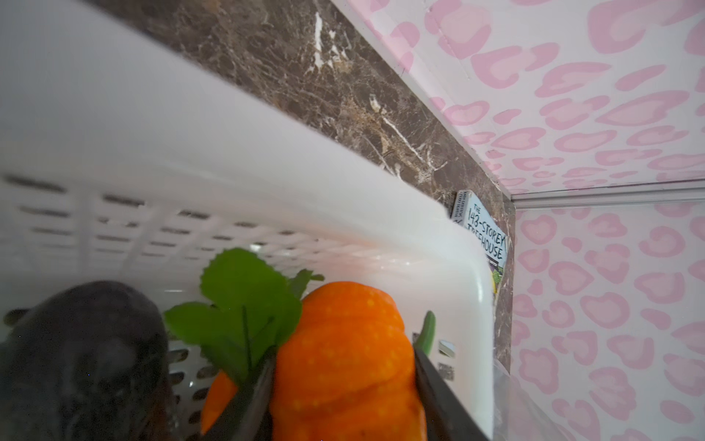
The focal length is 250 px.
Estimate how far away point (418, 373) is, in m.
0.08
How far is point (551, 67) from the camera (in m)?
0.28
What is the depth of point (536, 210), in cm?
63.8
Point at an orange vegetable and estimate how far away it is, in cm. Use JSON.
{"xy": [346, 394], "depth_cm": 7.2}
